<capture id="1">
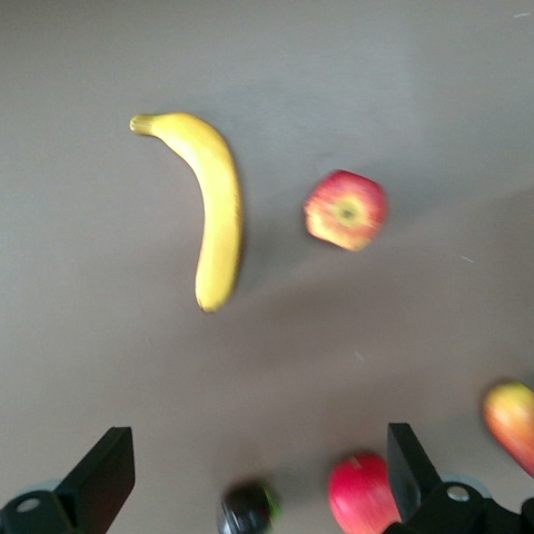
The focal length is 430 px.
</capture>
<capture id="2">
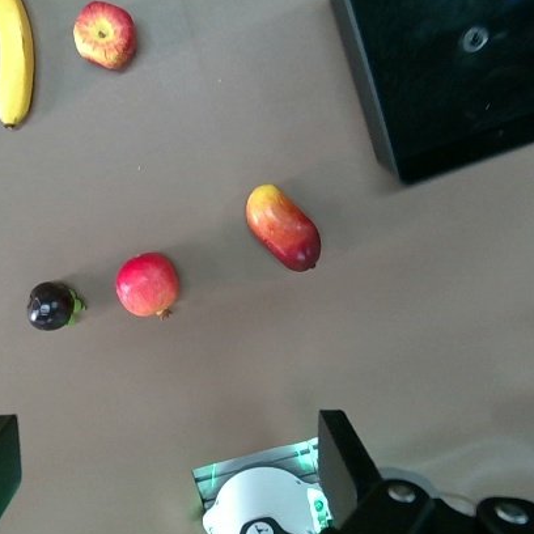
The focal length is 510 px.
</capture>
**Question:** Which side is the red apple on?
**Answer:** left

